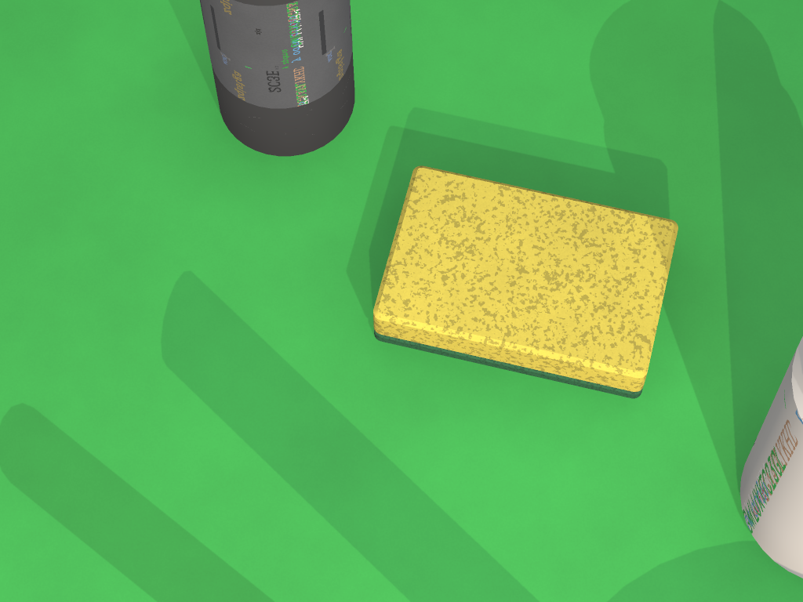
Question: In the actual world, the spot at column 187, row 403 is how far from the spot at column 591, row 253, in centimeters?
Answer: 17.6 cm

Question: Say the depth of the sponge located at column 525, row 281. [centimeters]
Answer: 76.8 cm

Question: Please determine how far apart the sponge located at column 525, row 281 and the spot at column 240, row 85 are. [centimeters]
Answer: 14.2 cm

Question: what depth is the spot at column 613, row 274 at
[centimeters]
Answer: 76.9 cm

